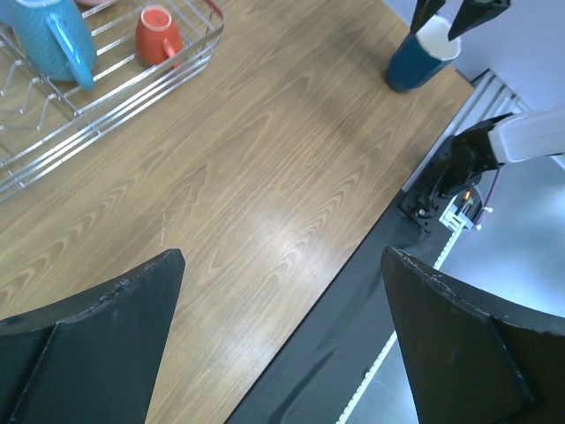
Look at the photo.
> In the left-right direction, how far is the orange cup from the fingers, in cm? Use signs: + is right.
-16.6
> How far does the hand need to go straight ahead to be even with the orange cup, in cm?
38.9
